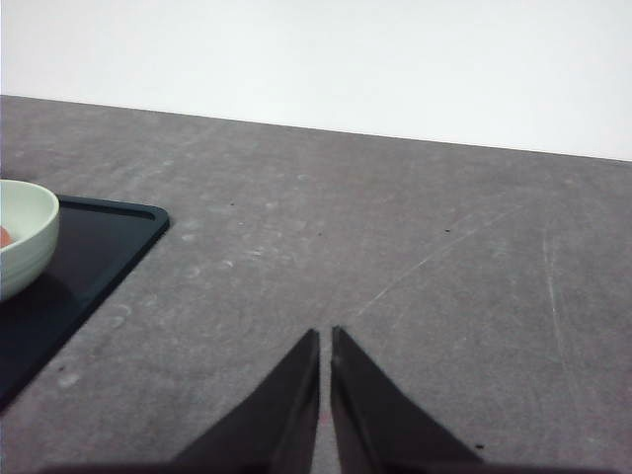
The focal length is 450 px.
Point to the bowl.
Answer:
(25, 238)

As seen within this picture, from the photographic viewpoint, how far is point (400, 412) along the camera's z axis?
0.264ft

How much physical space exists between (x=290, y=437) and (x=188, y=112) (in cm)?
73.4

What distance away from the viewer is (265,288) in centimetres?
35.3

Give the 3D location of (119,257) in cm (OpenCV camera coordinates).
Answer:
(-16.6, 1.7, 36.5)

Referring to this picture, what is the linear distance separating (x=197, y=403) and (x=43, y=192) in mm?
202

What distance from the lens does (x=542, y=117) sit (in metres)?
0.66

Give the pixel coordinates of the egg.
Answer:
[5, 238]

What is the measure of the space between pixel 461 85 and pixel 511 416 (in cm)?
51.6

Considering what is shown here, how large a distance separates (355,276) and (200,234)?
15.2 cm

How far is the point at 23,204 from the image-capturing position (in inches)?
13.50

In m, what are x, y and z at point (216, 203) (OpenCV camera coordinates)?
(-0.114, -0.034, 0.471)

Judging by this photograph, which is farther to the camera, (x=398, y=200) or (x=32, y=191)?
(x=398, y=200)

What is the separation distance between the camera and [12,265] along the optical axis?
278 millimetres

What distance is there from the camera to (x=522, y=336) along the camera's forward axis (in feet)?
1.07

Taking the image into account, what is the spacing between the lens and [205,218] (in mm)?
442

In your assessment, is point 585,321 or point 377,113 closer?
point 585,321

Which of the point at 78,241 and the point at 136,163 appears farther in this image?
the point at 136,163

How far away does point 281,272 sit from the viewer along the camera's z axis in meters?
0.37
